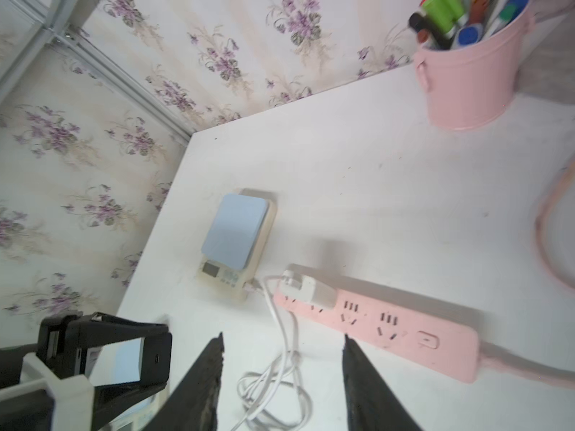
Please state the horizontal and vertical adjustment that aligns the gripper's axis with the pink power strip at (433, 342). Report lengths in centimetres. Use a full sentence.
In the gripper frame, pointing the fingers straight at the pink power strip at (433, 342) calls for a shift of 14.4 cm right and 11.4 cm down.

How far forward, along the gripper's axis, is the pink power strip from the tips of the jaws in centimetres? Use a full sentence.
Along the tool axis, the pink power strip sits beyond the tool tip by 9.2 cm.

